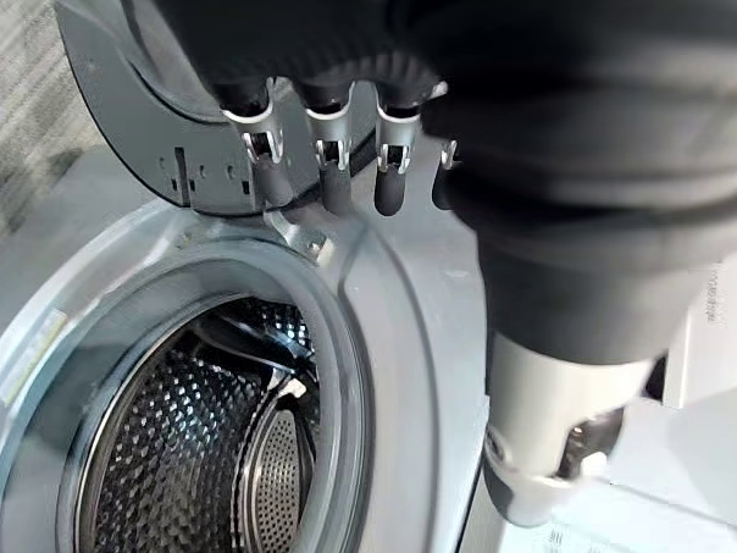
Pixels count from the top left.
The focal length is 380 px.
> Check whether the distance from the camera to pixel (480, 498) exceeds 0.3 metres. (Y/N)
N
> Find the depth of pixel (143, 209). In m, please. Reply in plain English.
Close to 0.397 metres.
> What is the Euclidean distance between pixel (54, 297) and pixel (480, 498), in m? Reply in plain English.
Somewhere around 0.426 metres.
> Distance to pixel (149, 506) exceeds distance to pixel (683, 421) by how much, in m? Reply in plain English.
About 0.352 metres.
